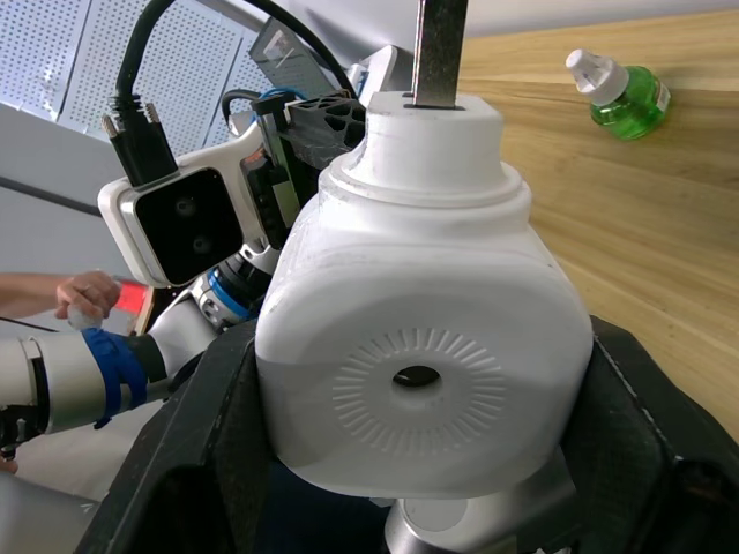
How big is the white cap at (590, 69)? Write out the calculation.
Real span ≈ 4.4 cm
Endpoints: (571, 52), (618, 95)
Span in the image = sqrt((618 - 571)^2 + (95 - 52)^2) = 64 px
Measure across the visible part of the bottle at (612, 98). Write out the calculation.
Real span ≈ 4.3 cm
Endpoints: (604, 127), (622, 66)
Span in the image = sqrt((622 - 604)^2 + (127 - 66)^2) = 64 px
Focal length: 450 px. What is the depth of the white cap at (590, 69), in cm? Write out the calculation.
Depth = focal length * real span / span in the image = 450 * 4.4 / 64 = 30.9 cm
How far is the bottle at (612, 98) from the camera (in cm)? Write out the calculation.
Depth = focal length * real span / span in the image = 450 * 4.3 / 64 = 30.2 cm
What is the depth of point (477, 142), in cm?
6.7
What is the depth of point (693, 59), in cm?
33.3
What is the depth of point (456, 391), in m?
0.078
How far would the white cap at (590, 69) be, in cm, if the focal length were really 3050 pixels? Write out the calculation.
Depth = focal length * real span / span in the image = 3050 * 4.4 / 64 = 209.7 cm
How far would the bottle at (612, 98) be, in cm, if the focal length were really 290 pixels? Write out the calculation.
Depth = focal length * real span / span in the image = 290 * 4.3 / 64 = 19.5 cm
